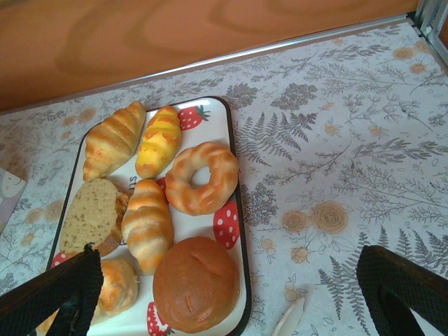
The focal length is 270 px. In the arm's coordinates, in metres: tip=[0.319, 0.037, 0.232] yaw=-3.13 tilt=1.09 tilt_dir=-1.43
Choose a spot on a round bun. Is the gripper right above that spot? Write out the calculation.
Round bun: pixel (197, 276)
Where the gripper would land: (279, 319)
Gap right in the picture ≈ -0.073 m
Gap up in the picture ≈ 0.038 m
Picture right, in the arm's axes = (cos(yaw), sin(yaw)) = (cos(-3.13), sin(-3.13)) = (-1.000, -0.012)
Picture up, in the arm's axes = (-sin(yaw), cos(yaw)) = (0.012, -1.000)
Move = gap right * picture right + gap up * picture up = -0.073 * (-1.000, -0.012) + 0.038 * (0.012, -1.000) = (0.073, -0.037) m
Target = tip + move = (0.319, 0.037) + (0.073, -0.037) = (0.392, 0.000) m
Distance to move = sqrt(0.073^2 + (-0.037)^2) = 0.082 m
Lined up (within 0.02 m)? 0.082 >= 0.02, so no
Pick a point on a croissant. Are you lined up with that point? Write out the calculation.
Croissant: pixel (113, 140)
Where the gripper would land: (279, 319)
Gap right in the picture ≈ -0.215 m
Gap up in the picture ≈ 0.241 m
Picture right, in the arm's axes = (cos(yaw), sin(yaw)) = (cos(-3.13), sin(-3.13)) = (-1.000, -0.012)
Picture up, in the arm's axes = (-sin(yaw), cos(yaw)) = (0.012, -1.000)
Move = gap right * picture right + gap up * picture up = -0.215 * (-1.000, -0.012) + 0.241 * (0.012, -1.000) = (0.218, -0.238) m
Target = tip + move = (0.319, 0.037) + (0.218, -0.238) = (0.537, -0.201) m
Distance to move = sqrt(0.218^2 + (-0.238)^2) = 0.323 m
Lined up (within 0.02 m)? 0.323 >= 0.02, so no
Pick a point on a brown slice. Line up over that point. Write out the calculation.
Brown slice: pixel (96, 209)
Where the gripper would land: (279, 319)
Gap right in the picture ≈ -0.231 m
Gap up in the picture ≈ 0.141 m
Picture right, in the arm's axes = (cos(yaw), sin(yaw)) = (cos(-3.13), sin(-3.13)) = (-1.000, -0.012)
Picture up, in the arm's axes = (-sin(yaw), cos(yaw)) = (0.012, -1.000)
Move = gap right * picture right + gap up * picture up = -0.231 * (-1.000, -0.012) + 0.141 * (0.012, -1.000) = (0.233, -0.138) m
Target = tip + move = (0.319, 0.037) + (0.233, -0.138) = (0.552, -0.101) m
Distance to move = sqrt(0.233^2 + (-0.138)^2) = 0.271 m
Already lined up (within 0.02 m)? 0.271 >= 0.02, so no
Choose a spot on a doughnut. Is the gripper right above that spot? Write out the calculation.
Doughnut: pixel (207, 199)
Where the gripper would land: (279, 319)
Gap right in the picture ≈ -0.070 m
Gap up in the picture ≈ 0.133 m
Picture right, in the arm's axes = (cos(yaw), sin(yaw)) = (cos(-3.13), sin(-3.13)) = (-1.000, -0.012)
Picture up, in the arm's axes = (-sin(yaw), cos(yaw)) = (0.012, -1.000)
Move = gap right * picture right + gap up * picture up = -0.070 * (-1.000, -0.012) + 0.133 * (0.012, -1.000) = (0.072, -0.132) m
Target = tip + move = (0.319, 0.037) + (0.072, -0.132) = (0.391, -0.095) m
Distance to move = sqrt(0.072^2 + (-0.132)^2) = 0.150 m
Lined up (within 0.02 m)? 0.150 >= 0.02, so no
